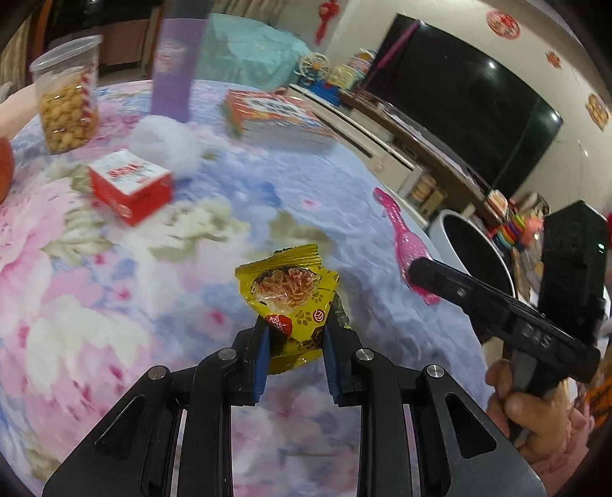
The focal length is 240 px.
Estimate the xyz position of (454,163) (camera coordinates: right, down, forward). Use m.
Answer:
(0.909, -0.500, 1.041)

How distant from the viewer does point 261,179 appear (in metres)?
0.250

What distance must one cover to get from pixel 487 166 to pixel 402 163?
51.9 centimetres

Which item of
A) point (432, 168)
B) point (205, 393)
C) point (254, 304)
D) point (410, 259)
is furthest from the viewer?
point (432, 168)

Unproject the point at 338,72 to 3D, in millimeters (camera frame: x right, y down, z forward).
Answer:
(325, -1316, 1354)

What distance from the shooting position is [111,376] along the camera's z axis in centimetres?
9.2

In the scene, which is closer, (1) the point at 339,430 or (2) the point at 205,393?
(2) the point at 205,393

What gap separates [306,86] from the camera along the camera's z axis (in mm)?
1507

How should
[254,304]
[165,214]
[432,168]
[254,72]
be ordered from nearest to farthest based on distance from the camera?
1. [254,304]
2. [165,214]
3. [432,168]
4. [254,72]

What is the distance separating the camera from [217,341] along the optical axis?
0.132 m

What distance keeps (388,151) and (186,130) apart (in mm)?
1263

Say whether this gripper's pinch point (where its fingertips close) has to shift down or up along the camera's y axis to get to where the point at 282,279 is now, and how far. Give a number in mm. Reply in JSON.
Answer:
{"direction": "up", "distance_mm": 22}

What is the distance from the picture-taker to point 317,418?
120 millimetres

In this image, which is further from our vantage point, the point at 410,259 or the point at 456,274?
the point at 410,259

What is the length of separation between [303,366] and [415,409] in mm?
92

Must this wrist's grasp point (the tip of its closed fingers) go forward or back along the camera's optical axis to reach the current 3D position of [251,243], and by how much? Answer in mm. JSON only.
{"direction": "forward", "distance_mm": 55}

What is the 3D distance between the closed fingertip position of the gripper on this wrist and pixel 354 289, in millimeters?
81

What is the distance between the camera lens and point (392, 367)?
69 millimetres

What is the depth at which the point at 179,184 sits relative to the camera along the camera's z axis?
20.1 cm

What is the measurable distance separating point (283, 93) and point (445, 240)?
71.49 inches

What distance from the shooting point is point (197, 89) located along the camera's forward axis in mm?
385

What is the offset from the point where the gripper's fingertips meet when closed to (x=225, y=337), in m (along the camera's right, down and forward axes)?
(-0.042, 0.019, 0.005)

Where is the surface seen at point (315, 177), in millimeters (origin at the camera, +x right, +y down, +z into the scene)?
(27, -94, 291)

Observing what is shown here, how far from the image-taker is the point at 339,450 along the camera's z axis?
0.108 metres

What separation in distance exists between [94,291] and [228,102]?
35.4cm

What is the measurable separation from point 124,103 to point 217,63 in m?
1.530

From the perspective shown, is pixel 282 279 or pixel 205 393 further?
pixel 282 279
